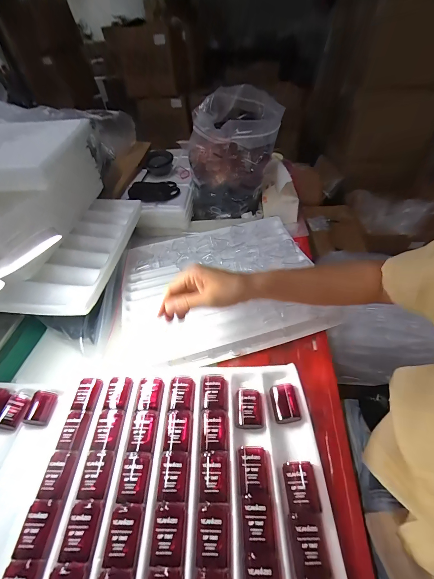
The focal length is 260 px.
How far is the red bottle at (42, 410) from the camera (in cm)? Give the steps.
Edges: (48, 391), (34, 425)
Actual size ≈ 5.4 cm
Size in pixels = √((48 − 34)² + (425 − 391)²) = 37 px
Distance from the camera = focal length × actual size / size in pixels = 260 × 5.4 / 37 = 37.9 cm
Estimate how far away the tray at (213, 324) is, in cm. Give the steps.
Edges: (121, 308), (311, 263)
Actual size ≈ 40.4 cm
Size in pixels = √((311 − 121)² + (308 − 263)²) = 195 px
Distance from the camera = focal length × actual size / size in pixels = 260 × 40.4 / 195 = 53.9 cm
